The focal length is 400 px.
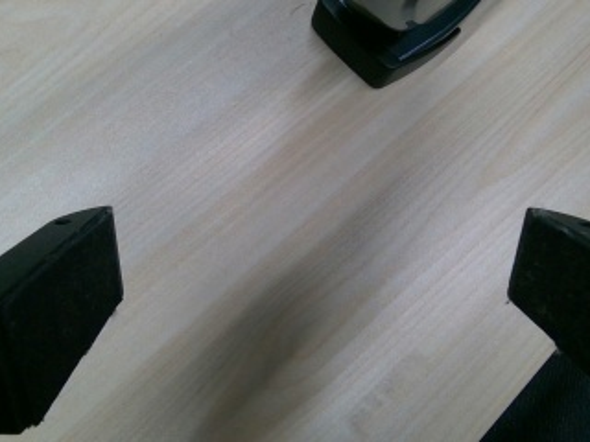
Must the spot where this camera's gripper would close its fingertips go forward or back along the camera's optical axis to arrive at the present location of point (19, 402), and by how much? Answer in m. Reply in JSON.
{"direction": "back", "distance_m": 0.050}

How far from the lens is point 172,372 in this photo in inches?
5.61

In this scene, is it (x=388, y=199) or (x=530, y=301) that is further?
(x=388, y=199)

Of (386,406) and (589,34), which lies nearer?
(386,406)

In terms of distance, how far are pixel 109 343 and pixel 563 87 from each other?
0.734 feet

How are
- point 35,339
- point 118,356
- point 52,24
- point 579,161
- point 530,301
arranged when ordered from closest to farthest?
point 35,339
point 530,301
point 118,356
point 52,24
point 579,161

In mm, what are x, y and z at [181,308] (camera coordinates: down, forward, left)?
(32, 147, 42)

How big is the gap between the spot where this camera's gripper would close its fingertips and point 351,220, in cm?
5.3

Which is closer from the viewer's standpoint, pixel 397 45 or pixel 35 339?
pixel 35 339

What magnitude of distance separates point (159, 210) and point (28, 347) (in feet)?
0.31

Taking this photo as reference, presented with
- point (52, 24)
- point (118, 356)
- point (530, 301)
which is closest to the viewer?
point (530, 301)

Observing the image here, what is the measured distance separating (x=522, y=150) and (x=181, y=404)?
0.17 meters

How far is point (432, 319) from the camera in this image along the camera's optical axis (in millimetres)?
159

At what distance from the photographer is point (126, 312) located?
0.473ft

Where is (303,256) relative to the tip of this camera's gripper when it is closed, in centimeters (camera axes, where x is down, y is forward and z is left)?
(1.2, 4.5, 0.5)

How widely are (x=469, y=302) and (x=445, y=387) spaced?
3.4 cm

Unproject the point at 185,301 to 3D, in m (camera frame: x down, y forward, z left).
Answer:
(0.030, 0.148, 0.041)

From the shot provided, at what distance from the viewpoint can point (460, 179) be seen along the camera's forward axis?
0.17 m

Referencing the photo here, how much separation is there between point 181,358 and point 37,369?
0.270 feet

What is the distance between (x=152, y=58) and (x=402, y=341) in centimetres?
15.3

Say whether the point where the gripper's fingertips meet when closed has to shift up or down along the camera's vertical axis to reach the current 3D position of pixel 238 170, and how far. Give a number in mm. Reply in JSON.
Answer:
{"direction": "up", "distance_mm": 22}

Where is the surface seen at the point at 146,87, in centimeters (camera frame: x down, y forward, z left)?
(-5.4, 16.1, 6.0)

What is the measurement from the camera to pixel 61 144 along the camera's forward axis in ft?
0.50

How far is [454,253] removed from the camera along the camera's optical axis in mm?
165

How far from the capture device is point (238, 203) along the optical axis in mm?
157

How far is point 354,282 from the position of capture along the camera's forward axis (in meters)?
0.16

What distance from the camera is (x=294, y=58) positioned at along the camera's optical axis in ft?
0.57
